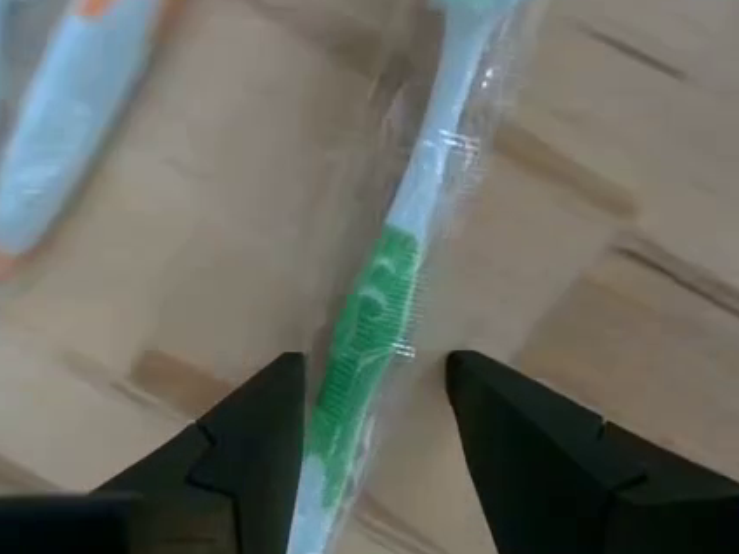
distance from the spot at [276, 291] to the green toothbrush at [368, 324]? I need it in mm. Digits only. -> 15
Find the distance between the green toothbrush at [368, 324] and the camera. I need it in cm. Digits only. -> 8.7
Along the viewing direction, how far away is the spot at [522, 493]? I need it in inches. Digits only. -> 3.1
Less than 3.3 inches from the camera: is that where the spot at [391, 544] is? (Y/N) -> N
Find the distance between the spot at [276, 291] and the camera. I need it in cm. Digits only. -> 8.5
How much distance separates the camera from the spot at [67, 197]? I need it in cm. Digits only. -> 8.1
